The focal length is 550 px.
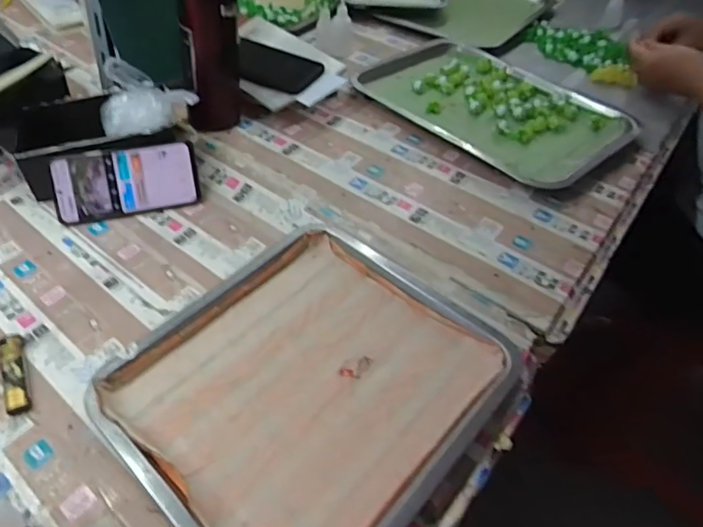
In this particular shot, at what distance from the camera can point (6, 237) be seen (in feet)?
1.820

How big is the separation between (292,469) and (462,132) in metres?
0.494

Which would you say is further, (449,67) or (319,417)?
(449,67)

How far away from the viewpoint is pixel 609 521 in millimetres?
1091

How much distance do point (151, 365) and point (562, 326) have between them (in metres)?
0.376

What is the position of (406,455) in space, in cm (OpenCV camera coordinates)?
(4.0, 15.3, 46.8)

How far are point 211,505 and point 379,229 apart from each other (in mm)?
318

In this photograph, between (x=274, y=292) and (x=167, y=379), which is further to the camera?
(x=274, y=292)

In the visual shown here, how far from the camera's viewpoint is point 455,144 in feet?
2.312

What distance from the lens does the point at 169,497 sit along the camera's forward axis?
391 millimetres

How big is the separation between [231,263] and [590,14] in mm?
852

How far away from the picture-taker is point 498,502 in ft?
3.477

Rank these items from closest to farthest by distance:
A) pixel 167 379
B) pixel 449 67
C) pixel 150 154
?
pixel 167 379
pixel 150 154
pixel 449 67

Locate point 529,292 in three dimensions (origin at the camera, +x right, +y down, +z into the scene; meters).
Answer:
(0.168, 0.025, 0.562)

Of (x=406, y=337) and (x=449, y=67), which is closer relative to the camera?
(x=406, y=337)

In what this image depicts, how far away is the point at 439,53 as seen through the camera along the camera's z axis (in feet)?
2.811

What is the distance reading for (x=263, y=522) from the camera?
0.412 meters

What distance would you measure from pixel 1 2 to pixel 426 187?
2.818ft

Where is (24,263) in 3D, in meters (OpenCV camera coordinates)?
(-0.348, 0.000, 0.538)

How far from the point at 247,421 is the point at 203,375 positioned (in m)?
0.058

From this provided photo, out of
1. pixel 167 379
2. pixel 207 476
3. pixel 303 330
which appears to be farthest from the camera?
pixel 303 330

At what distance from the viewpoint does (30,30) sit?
82.0 centimetres

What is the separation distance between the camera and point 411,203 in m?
0.632
